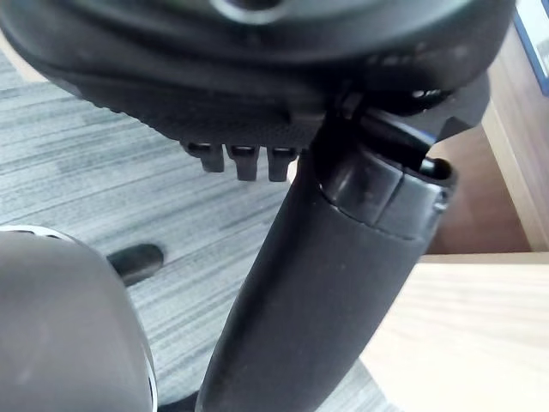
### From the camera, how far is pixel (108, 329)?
15.7 centimetres

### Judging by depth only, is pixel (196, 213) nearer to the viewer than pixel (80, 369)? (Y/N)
N

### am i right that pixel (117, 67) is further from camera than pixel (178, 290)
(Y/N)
N

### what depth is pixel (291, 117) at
6.4 centimetres

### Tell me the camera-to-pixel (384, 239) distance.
4.9 centimetres

